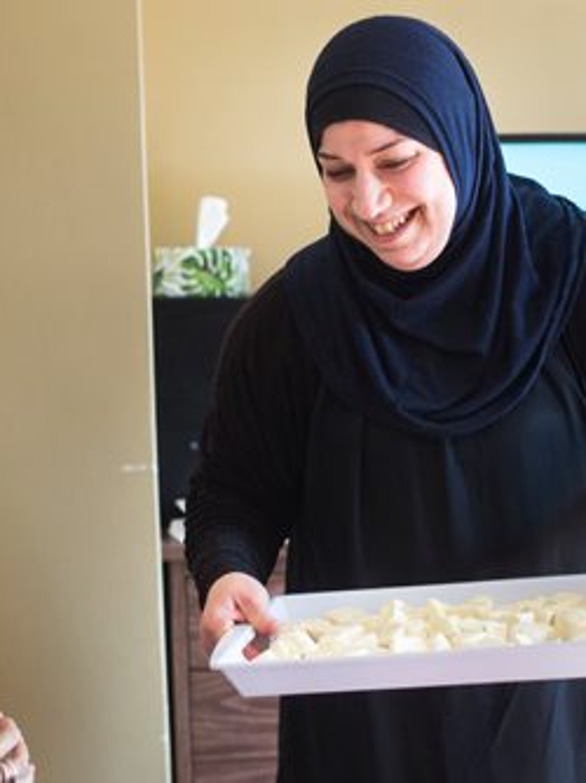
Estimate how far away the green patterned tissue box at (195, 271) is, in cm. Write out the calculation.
Edge pixels: (152, 271), (250, 271)
True size ≈ 18.8 cm
Apparent size = 250 − 152 = 98 px
Focal length ≈ 1520 px
Depth = focal length × true size ÷ apparent size = 1520 × 18.8 ÷ 98 = 291.6 cm
